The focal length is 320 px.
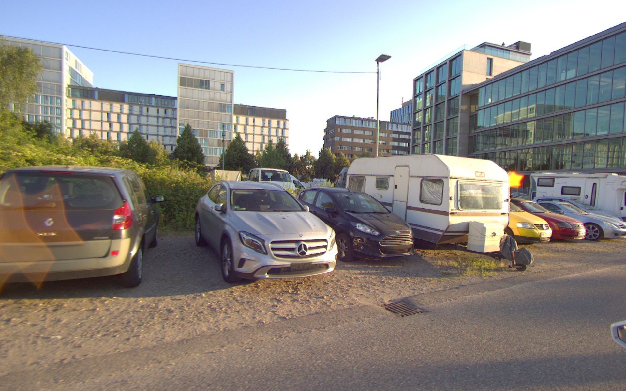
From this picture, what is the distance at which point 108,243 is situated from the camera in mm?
3918

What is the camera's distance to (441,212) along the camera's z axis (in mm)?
7135

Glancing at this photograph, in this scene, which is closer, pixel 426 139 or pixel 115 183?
pixel 115 183

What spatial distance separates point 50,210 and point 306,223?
327cm

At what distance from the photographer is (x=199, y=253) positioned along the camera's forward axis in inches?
264

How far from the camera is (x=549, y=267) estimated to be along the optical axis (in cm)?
695

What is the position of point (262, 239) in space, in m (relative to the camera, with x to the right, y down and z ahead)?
(-0.75, 0.57, 4.50)

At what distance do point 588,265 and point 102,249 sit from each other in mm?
9685

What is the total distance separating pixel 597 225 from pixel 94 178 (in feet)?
50.1

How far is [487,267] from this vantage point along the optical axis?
686cm

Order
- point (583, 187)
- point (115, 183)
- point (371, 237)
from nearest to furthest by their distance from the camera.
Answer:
point (115, 183), point (371, 237), point (583, 187)

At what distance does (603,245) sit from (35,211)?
47.4 ft

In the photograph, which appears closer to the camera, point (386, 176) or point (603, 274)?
point (603, 274)

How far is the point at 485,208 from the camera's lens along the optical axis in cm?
749

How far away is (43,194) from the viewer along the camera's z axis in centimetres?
374

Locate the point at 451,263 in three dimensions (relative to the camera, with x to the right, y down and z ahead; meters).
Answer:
(3.00, 1.38, 7.06)

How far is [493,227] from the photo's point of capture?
7171 millimetres

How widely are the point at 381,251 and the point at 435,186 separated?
2126 millimetres

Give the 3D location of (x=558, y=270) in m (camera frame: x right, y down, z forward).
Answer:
(5.16, 1.48, 6.80)

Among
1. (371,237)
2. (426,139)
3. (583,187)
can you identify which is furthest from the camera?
(426,139)

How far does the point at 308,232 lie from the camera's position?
4.84 meters

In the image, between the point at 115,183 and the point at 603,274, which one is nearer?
the point at 115,183

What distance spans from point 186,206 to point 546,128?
149 ft
